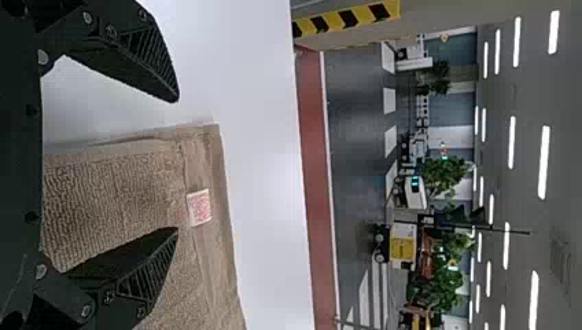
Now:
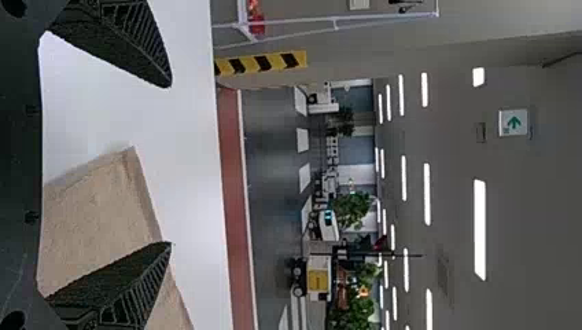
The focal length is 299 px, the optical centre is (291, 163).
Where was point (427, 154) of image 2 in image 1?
[548, 114]
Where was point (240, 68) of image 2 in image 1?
[323, 26]
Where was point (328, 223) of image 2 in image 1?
[415, 190]
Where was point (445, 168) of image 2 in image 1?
[575, 132]
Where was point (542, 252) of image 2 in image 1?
out of view
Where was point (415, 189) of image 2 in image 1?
[527, 156]
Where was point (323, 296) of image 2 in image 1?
[406, 265]
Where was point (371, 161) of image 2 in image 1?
[469, 122]
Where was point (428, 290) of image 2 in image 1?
[535, 272]
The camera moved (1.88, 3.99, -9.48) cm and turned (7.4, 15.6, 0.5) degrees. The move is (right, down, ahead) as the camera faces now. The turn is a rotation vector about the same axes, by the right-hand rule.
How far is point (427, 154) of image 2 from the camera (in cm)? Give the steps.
Match in image 1: (548, 114)
Lens distortion: small
Without the rotation = (548, 114) rotated by (-7.4, -15.6, -0.5) degrees = (429, 156)
Disparity in x = 429 - 427 = 2 px, too small to triangulate
Depth ≈ 609.3 cm
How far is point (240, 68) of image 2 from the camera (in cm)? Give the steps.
Match in image 1: (323, 26)
Lens distortion: small
Without the rotation = (323, 26) rotated by (-7.4, -15.6, -0.5) degrees = (240, 70)
Disparity in y = 70 - 68 = 2 px, too small to triangulate
Depth ≈ 210.8 cm
